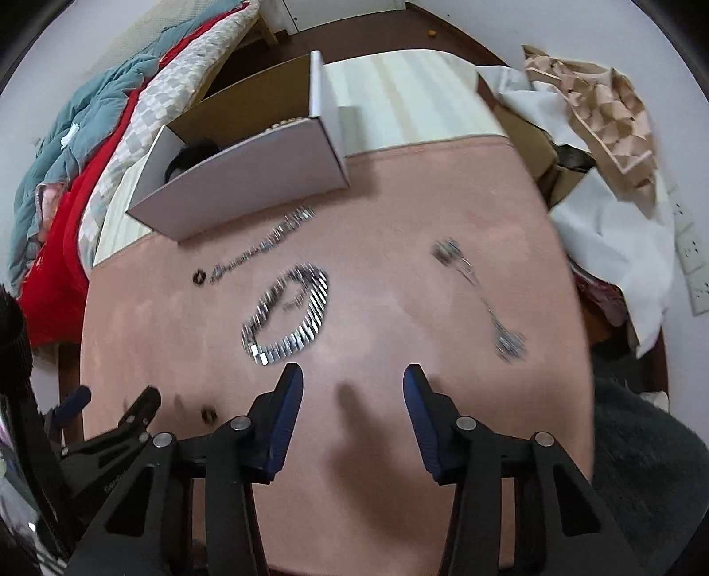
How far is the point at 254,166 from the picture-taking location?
15.8cm

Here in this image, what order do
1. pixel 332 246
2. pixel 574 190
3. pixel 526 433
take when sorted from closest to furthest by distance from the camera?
1. pixel 526 433
2. pixel 332 246
3. pixel 574 190

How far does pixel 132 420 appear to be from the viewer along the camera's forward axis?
119mm

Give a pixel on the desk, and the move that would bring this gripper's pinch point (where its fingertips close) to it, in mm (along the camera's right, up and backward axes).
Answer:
(399, 222), offset (30, 89, -47)

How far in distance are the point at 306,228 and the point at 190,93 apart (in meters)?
0.670

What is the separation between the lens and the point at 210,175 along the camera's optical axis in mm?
155

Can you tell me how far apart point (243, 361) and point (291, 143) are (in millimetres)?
148

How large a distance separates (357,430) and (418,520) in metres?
0.074

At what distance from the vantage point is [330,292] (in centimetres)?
17.5

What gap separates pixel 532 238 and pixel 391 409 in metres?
0.143

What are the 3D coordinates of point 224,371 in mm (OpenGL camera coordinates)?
(-94, -51, -180)

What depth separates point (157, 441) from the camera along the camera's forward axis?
0.061 meters

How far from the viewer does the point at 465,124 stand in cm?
18.7

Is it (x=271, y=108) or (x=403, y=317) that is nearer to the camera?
(x=403, y=317)

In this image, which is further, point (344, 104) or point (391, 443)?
point (344, 104)

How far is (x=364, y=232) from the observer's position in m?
0.181

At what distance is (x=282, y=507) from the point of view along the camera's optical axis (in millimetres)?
144

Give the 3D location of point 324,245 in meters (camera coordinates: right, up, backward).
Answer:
(-0.019, 0.038, -0.185)
